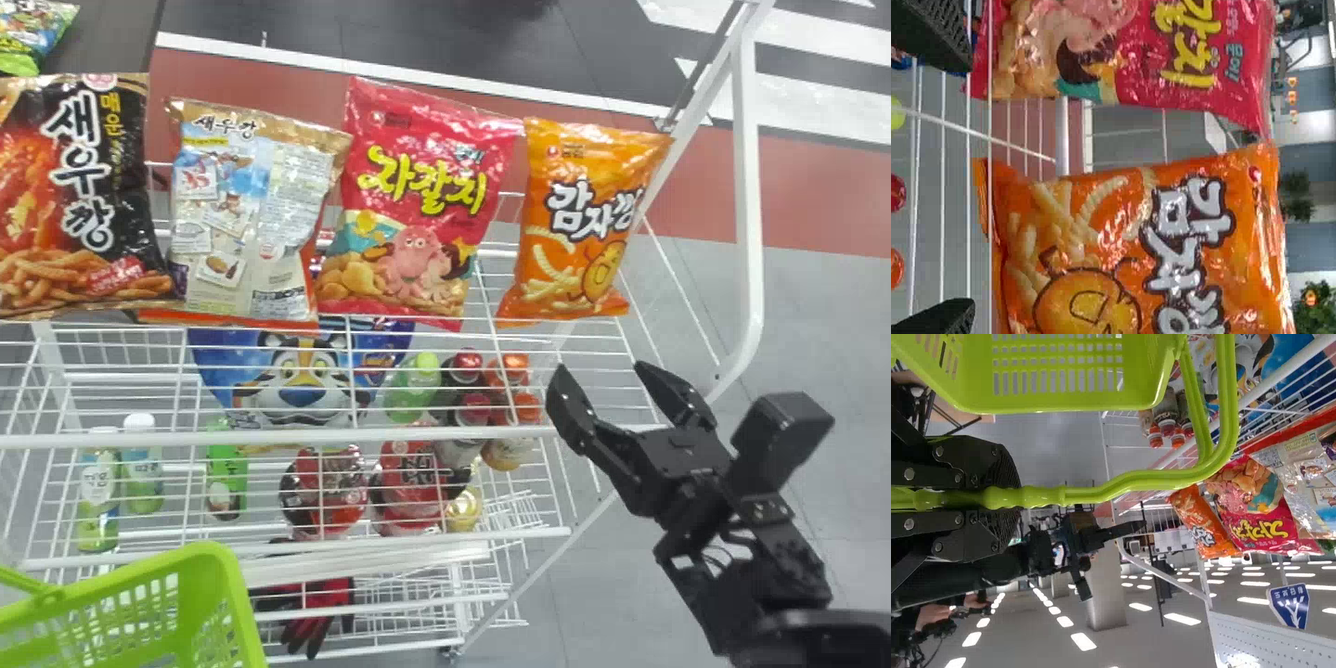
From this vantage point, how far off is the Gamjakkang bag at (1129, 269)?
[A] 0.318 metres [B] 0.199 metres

A

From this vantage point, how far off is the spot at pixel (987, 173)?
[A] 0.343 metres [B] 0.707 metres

A

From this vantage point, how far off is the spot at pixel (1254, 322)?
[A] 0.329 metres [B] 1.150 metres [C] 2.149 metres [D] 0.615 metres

A

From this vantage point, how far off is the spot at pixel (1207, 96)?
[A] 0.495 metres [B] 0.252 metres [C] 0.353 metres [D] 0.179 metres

C

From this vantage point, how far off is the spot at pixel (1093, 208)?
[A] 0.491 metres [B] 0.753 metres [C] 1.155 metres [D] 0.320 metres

D

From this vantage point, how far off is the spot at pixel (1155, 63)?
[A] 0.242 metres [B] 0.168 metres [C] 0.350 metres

C

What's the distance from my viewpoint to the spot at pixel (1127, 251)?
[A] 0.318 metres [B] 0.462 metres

A

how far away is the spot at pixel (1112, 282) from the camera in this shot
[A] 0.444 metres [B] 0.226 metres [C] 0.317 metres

C

